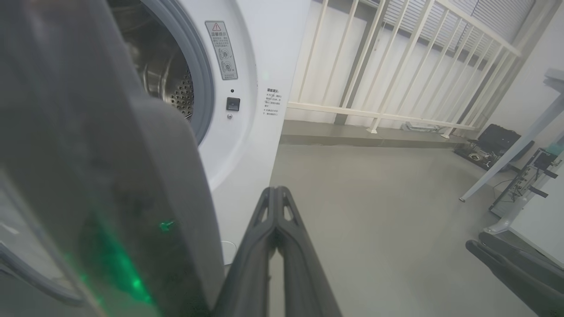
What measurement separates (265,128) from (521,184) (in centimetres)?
152.0

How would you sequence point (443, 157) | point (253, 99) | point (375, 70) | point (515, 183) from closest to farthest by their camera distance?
point (253, 99) < point (515, 183) < point (375, 70) < point (443, 157)

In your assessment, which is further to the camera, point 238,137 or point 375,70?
point 375,70

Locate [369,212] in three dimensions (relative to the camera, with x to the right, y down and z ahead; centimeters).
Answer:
(38.7, 19.6, 97.7)

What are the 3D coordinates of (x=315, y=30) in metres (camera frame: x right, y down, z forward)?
(0.187, -0.811, 1.260)

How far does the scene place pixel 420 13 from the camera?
1.424 m

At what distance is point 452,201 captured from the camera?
4.108ft

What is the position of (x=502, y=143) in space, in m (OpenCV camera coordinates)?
(2.105, -0.243, 2.031)

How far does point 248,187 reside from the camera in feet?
1.523

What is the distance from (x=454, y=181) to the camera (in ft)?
4.972

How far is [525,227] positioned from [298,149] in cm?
121.9

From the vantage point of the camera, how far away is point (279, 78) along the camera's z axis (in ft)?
1.185

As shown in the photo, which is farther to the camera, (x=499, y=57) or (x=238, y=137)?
(x=499, y=57)

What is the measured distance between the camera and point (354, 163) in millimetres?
1393

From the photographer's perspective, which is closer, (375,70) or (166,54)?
(166,54)

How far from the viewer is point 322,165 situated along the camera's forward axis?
1.263 m

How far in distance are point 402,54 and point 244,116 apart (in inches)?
65.25

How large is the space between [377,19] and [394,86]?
50.8cm

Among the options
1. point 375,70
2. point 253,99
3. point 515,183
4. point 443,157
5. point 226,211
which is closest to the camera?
point 253,99

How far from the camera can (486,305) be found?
2.261ft

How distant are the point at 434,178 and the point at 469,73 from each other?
130.3cm

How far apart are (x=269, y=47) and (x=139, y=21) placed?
0.389 meters

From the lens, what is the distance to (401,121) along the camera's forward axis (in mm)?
1978
